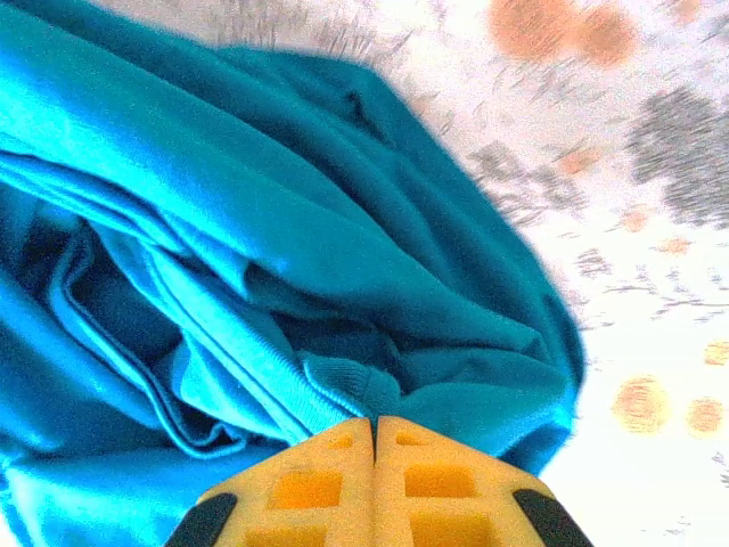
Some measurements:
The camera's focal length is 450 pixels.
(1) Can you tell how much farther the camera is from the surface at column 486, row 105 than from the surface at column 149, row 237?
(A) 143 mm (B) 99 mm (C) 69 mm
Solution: (B) 99 mm
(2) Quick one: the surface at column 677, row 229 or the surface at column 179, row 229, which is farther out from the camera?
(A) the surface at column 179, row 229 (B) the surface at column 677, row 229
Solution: (B) the surface at column 677, row 229
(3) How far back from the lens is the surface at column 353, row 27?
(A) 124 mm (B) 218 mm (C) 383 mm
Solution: (B) 218 mm
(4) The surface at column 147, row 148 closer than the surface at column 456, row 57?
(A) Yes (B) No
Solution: (A) Yes
